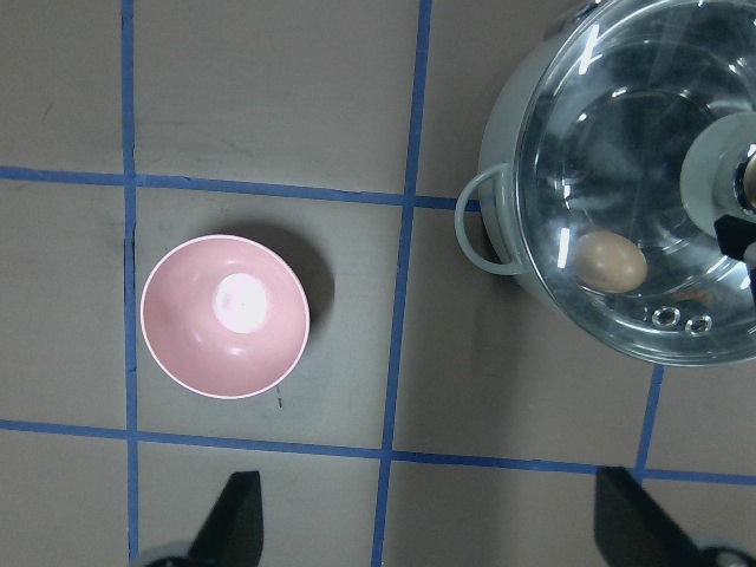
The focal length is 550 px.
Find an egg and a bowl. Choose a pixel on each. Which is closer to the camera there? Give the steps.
Egg: pixel (610, 265), depth ≈ 40.1 cm
Bowl: pixel (225, 312), depth ≈ 48.1 cm
Depths: 40.1 < 48.1
Answer: egg
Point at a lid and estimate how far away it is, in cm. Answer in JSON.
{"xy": [631, 100], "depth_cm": 39.8}
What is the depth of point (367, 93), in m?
0.45
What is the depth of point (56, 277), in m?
0.48
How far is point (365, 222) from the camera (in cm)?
47.2
